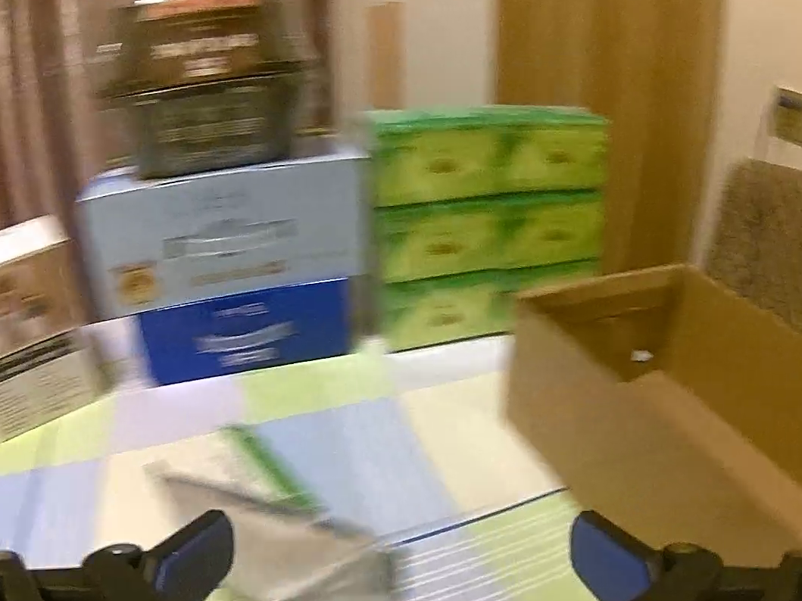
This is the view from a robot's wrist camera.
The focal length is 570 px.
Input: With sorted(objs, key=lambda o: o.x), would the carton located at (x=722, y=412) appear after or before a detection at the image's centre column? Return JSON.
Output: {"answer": "after"}
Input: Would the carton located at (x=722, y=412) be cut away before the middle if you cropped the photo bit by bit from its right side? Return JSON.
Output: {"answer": "yes"}
